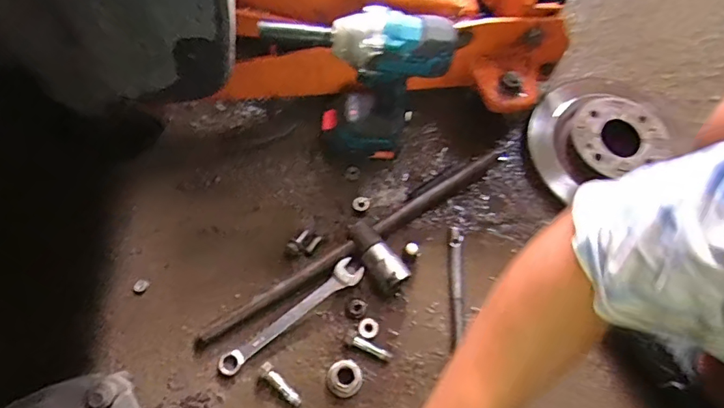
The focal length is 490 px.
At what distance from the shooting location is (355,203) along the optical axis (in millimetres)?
674

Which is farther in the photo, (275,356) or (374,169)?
(374,169)

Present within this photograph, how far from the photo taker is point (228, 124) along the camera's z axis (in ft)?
2.388

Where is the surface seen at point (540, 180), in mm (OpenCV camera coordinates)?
(259, -33, 714)

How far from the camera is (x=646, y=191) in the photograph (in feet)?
1.006

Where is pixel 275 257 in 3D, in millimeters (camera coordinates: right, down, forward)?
(-115, 71, 657)

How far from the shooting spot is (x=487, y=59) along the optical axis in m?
0.688

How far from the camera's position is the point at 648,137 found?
2.323ft

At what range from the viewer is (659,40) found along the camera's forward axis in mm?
838

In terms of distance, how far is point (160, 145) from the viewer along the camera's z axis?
0.682 metres

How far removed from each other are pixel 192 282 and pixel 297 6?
0.371 meters

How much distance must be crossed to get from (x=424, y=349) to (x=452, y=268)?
11.1 centimetres

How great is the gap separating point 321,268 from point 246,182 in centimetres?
17.0

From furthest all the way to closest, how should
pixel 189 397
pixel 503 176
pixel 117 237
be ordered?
pixel 503 176
pixel 117 237
pixel 189 397

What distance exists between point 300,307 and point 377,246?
0.124 metres

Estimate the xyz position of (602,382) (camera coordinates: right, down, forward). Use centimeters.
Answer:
(29.4, 21.8, 60.4)

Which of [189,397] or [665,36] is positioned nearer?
[189,397]

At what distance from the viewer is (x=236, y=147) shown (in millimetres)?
711

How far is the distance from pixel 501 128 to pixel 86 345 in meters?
0.666

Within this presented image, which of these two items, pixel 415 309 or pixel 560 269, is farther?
pixel 415 309

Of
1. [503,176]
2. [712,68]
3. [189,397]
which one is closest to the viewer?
[189,397]

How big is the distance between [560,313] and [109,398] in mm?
427

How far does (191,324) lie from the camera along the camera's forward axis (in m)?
0.613
